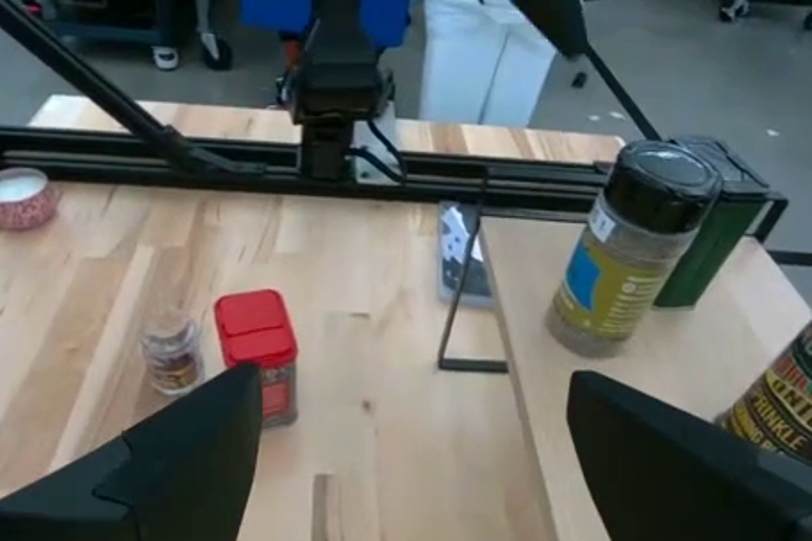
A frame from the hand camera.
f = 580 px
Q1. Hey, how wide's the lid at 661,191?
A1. 42 mm.

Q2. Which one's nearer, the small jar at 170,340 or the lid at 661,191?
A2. The lid.

